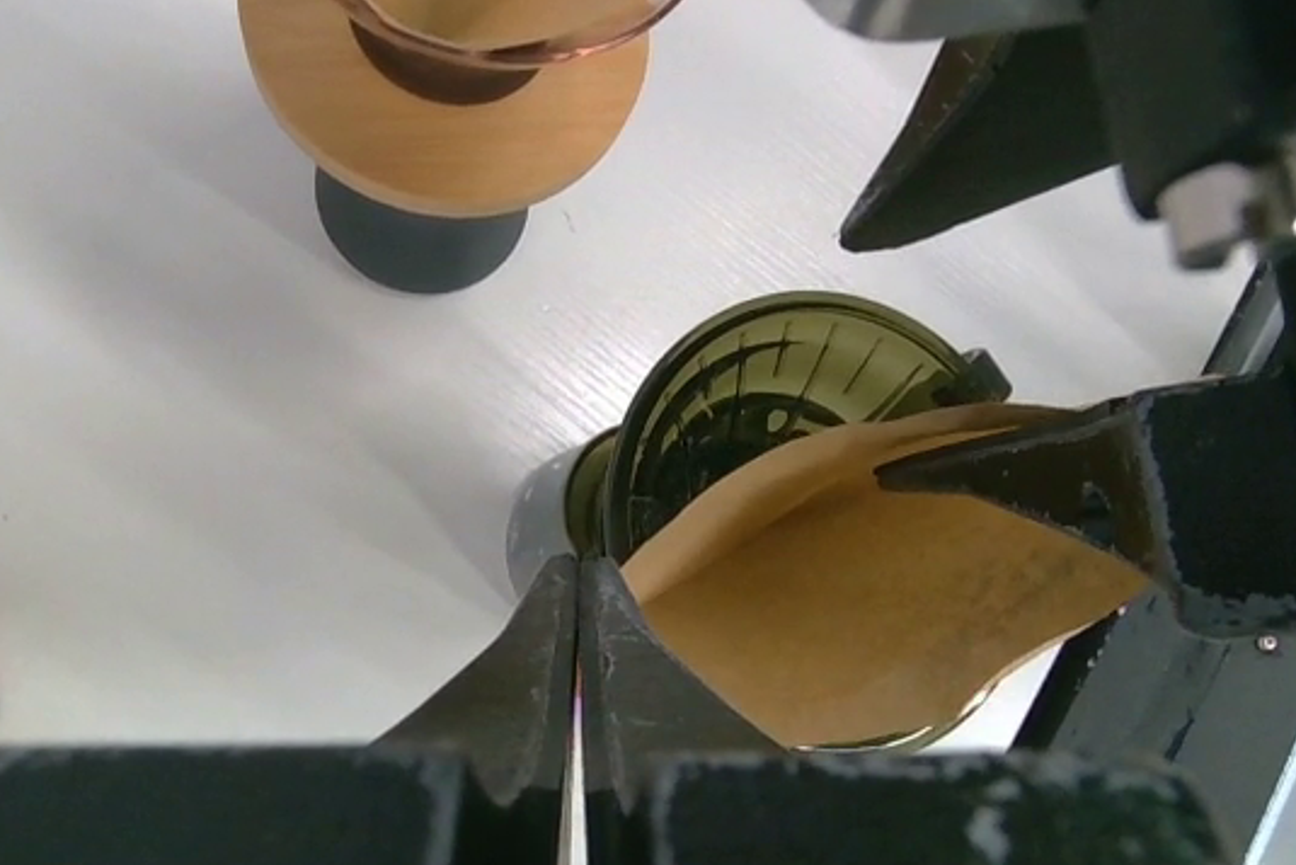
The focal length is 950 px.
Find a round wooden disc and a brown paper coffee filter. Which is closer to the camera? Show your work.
Round wooden disc: pixel (417, 156), depth ≈ 27.0 cm
Brown paper coffee filter: pixel (846, 611), depth ≈ 18.8 cm
Depths: 18.8 < 27.0
Closer: brown paper coffee filter
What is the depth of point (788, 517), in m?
0.192
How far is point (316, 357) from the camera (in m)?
0.392
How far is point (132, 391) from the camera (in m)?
0.373
